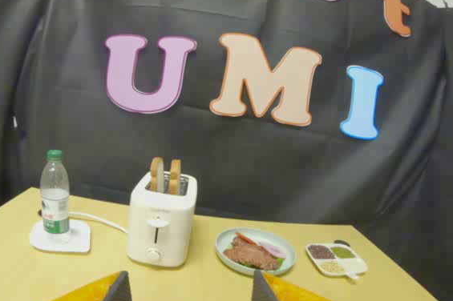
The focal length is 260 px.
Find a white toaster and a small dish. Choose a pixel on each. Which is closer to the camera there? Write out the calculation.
White toaster: at (159, 209), depth ~ 46.7 cm
Small dish: at (273, 243), depth ~ 66.0 cm
Depths: 46.7 < 66.0
Answer: white toaster
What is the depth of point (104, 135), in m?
0.855
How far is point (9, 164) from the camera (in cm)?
79.2
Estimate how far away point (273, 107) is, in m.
0.842
